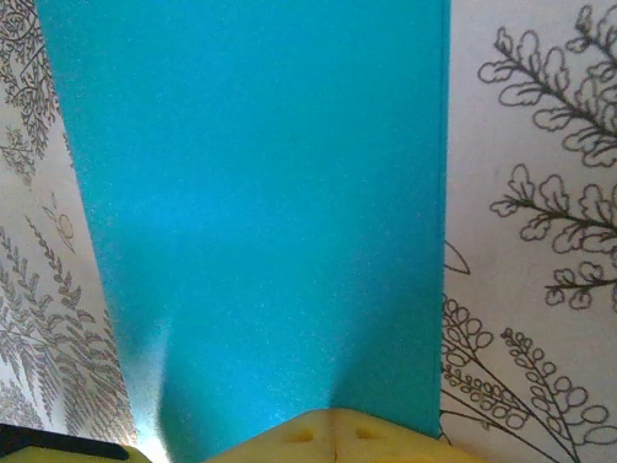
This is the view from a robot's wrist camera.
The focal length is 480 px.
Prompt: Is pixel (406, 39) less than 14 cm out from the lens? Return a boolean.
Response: true

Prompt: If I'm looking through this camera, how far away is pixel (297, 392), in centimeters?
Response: 9.6 cm

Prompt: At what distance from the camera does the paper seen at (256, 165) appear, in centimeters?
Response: 8.6 cm

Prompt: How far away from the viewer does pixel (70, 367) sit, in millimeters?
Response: 172 mm

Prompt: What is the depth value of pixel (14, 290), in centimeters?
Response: 18.6 cm

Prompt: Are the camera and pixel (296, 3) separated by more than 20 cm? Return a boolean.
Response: false

